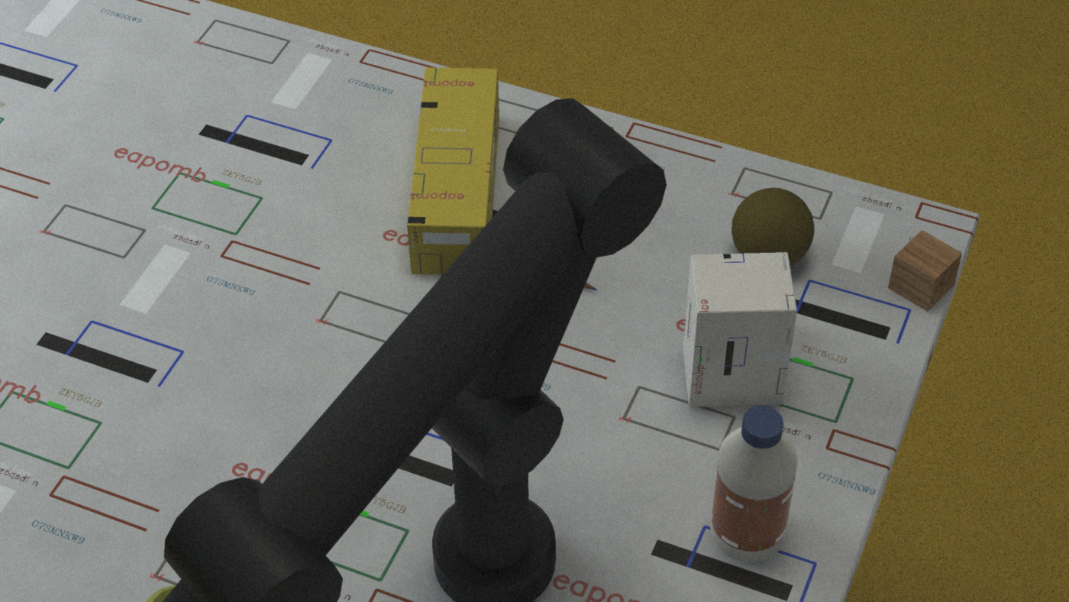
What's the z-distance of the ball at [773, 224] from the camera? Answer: Its depth is about 1.58 m.
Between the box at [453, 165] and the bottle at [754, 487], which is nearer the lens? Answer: The bottle sits closer.
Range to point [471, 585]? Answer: 1.38 m.
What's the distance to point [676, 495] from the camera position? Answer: It's about 1.47 m away.
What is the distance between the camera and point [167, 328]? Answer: Depth: 1.59 m.
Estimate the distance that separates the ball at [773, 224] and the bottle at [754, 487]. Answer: roughly 0.31 m
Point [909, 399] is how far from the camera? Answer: Approximately 1.54 m.
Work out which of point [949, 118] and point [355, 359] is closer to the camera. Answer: I'd say point [355, 359].
